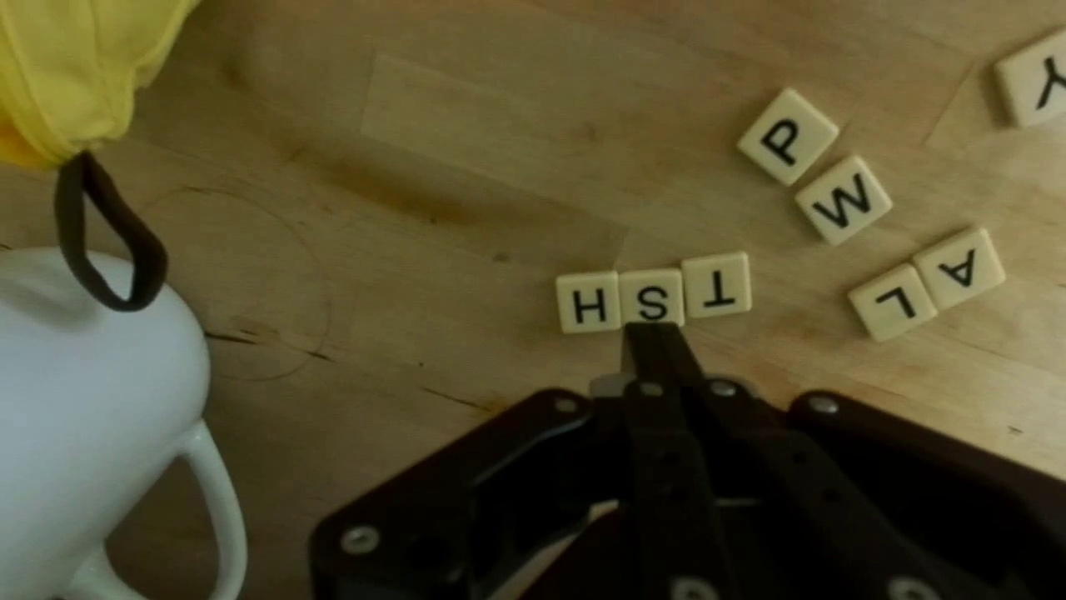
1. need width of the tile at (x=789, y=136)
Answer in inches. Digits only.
0.7
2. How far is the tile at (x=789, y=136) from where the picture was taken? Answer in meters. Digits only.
0.160
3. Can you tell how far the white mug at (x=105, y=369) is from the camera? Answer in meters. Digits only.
0.157
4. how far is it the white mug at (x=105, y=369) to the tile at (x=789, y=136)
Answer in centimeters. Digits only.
18.7
